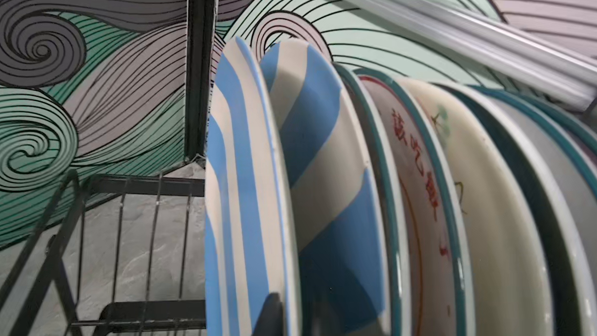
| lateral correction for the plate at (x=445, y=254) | Right. |
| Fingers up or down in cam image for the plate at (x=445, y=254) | Up. |
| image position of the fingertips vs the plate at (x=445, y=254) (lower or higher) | Lower. |
